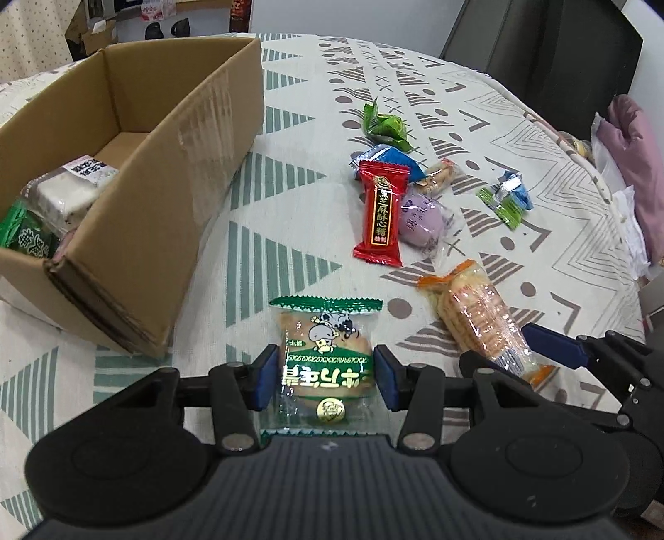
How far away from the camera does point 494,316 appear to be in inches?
6.58

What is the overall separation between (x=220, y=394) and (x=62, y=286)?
0.06 m

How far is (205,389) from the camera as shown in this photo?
3.44 inches

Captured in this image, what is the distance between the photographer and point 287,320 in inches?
5.83

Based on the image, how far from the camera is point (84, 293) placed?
72mm

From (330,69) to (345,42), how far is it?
0.12 meters

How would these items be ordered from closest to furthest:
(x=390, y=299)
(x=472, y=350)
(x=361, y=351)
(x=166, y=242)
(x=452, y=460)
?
(x=452, y=460) < (x=166, y=242) < (x=361, y=351) < (x=472, y=350) < (x=390, y=299)

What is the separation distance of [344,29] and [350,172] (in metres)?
1.31

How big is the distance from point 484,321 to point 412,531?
15.3 centimetres

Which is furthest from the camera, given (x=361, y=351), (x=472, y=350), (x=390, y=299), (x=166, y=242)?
(x=390, y=299)

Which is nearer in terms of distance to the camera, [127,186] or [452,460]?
[452,460]

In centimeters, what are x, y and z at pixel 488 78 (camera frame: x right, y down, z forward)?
(28.8, -35.7, 41.3)

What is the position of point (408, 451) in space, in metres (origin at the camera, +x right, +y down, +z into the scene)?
(0.017, 0.038, 0.058)

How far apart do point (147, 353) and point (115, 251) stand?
0.180 ft

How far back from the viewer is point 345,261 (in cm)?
19.9

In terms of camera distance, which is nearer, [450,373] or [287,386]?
[287,386]

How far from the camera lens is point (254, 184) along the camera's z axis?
0.714 ft

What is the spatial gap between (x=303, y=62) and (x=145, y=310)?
1.209 feet

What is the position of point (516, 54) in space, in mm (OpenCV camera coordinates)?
(355, -420, 382)

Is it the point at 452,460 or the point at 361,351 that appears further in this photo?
the point at 361,351

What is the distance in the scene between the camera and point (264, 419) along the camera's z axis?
0.445 feet

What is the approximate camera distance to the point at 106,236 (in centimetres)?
7.5

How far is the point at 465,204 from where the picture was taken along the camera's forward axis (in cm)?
24.8
